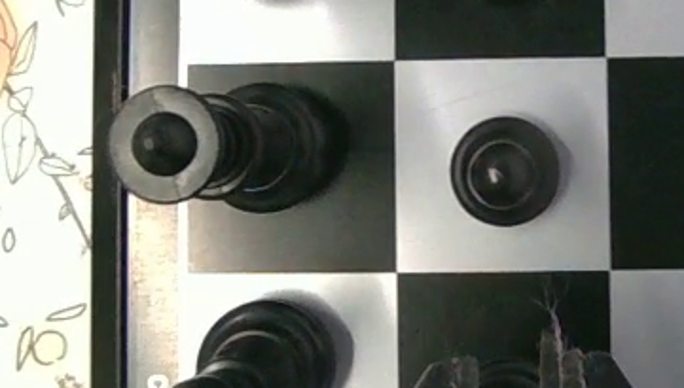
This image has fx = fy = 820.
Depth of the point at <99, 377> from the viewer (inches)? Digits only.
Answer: 5.4
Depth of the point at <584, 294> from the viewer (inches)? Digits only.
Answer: 4.7
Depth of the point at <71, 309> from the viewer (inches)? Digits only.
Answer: 6.0
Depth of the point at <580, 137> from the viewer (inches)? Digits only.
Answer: 4.6
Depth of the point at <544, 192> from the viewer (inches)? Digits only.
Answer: 4.5
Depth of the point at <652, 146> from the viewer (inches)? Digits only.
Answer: 4.5
